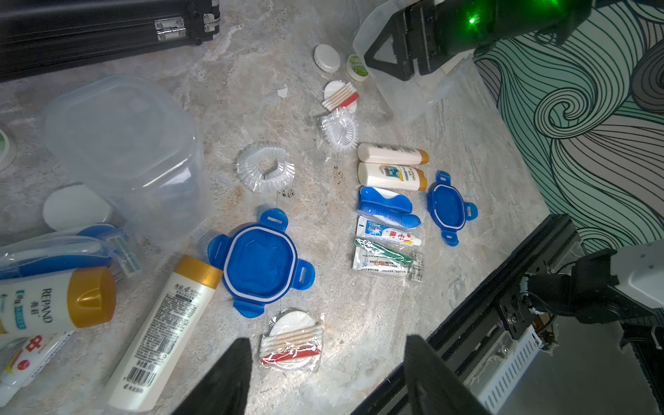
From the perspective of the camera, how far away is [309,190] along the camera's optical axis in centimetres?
32.3

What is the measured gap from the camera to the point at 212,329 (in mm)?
240

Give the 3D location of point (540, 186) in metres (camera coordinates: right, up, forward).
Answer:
(0.588, 0.065, 0.641)

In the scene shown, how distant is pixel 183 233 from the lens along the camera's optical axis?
24.4cm

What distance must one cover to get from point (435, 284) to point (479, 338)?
109 mm

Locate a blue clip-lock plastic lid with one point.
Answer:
[260,264]

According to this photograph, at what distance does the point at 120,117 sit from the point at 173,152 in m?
0.031

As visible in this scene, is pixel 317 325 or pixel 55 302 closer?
pixel 55 302

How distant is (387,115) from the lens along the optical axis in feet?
1.395

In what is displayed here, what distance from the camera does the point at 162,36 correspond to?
268 millimetres

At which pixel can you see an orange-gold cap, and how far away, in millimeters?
[199, 272], 226 millimeters

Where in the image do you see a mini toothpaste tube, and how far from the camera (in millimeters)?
(388, 234), 358 millimeters

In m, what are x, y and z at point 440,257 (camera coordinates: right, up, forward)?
(0.191, -0.072, 0.393)

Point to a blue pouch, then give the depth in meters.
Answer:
(390, 204), 0.363 meters

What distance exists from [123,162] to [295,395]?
263mm

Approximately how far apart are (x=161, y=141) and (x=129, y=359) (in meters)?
0.180

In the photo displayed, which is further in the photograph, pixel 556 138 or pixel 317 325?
pixel 556 138

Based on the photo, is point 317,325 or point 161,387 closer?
point 161,387

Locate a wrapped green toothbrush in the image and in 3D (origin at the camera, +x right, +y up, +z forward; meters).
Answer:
(384, 257), at (0.085, -0.063, 0.345)

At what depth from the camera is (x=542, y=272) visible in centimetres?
48.4

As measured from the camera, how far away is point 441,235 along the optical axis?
0.406 m

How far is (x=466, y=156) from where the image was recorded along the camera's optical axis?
495 millimetres
